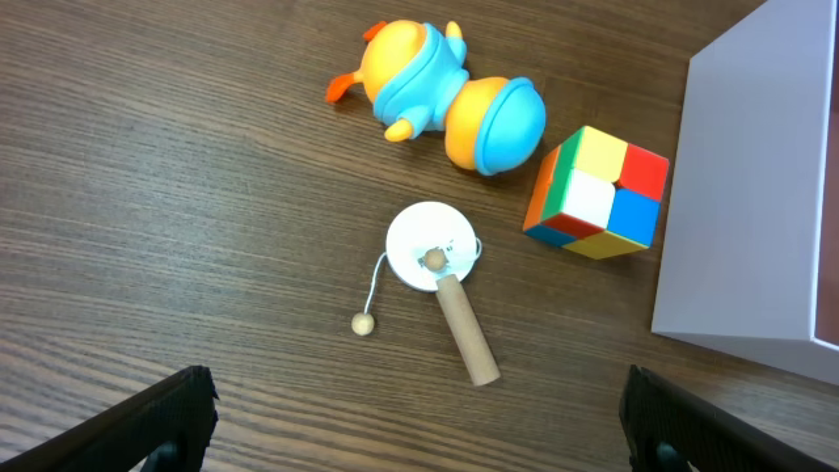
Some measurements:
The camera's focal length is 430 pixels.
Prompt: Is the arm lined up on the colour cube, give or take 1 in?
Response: no

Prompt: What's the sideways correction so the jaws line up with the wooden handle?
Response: The left/right displacement of the wooden handle relative to the tool tip is 0.9 in to the right.

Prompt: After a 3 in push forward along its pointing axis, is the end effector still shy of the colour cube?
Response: yes

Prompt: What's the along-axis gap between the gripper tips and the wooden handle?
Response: Depth-wise, along the approach, the wooden handle lies in front of the fingers by 4.2 in.

